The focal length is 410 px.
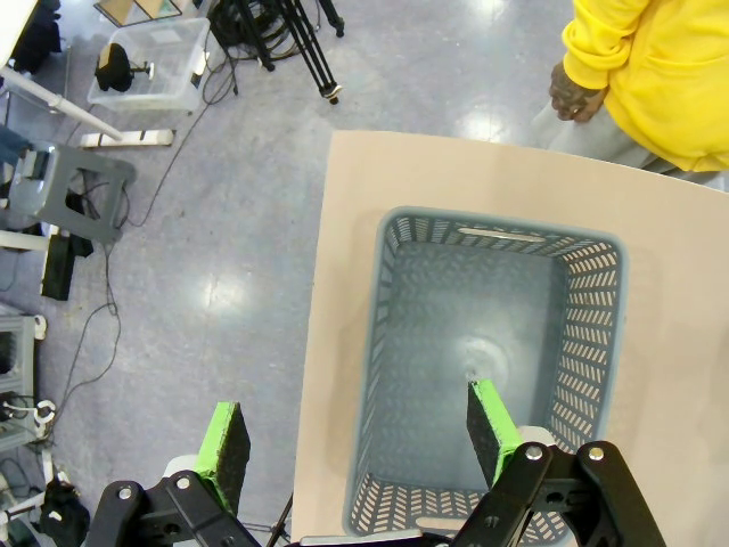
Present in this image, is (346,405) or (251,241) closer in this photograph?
(346,405)

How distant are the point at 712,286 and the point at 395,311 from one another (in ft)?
1.430

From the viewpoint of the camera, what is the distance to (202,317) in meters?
1.409

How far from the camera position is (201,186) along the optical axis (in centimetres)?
143.5

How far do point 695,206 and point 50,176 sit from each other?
5.444ft

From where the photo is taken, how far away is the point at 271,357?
1371 mm

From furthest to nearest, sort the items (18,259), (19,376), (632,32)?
(18,259)
(19,376)
(632,32)

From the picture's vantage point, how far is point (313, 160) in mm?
1387

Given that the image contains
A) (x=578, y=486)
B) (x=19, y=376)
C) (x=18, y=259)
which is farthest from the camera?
(x=18, y=259)

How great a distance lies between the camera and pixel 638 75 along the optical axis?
421mm

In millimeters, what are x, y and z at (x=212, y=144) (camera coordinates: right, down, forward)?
(-567, -506, 1439)

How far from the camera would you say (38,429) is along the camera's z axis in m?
1.417

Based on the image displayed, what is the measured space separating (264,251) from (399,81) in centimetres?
77.2

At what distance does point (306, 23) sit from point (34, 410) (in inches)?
75.80

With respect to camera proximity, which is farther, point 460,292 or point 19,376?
point 19,376

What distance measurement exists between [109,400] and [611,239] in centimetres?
178.7

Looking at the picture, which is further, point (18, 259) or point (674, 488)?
point (18, 259)

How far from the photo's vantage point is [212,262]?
141.4 cm

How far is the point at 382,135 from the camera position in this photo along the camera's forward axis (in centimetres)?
46.6

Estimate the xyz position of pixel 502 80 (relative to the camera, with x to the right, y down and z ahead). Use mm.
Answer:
(513, -720, 1327)

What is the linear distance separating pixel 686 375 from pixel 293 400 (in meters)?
1.189

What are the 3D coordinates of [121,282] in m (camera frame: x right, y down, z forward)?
(-0.964, 0.017, 1.460)

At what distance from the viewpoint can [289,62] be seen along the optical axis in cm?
141.9
